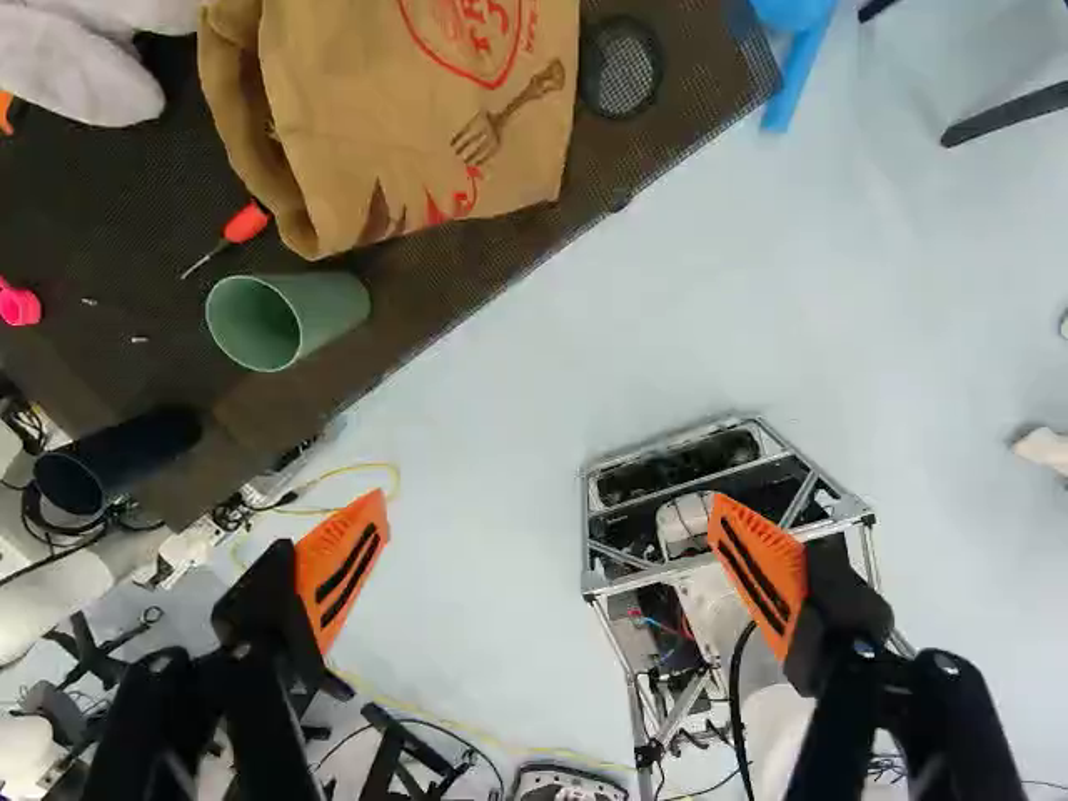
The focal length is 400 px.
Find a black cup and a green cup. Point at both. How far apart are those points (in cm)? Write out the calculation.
Black cup: at (94, 468), depth: about 44.9 cm
Green cup: at (269, 321), depth: about 42.5 cm
Gap in the image plane: about 28.0 cm
Depth gap = 44.9 - 42.5 = 2.4 cm
Total distance = sqrt(gap in the image plane^2 + depth gap^2) = sqrt(28.0^2 + 2.4^2) = 28.1 cm
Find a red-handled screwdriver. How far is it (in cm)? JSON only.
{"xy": [251, 221], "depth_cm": 46.7}
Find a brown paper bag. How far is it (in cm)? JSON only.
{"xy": [376, 120], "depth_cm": 21.6}
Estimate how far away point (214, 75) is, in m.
0.167
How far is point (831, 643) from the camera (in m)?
0.108
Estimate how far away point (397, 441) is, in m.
1.311
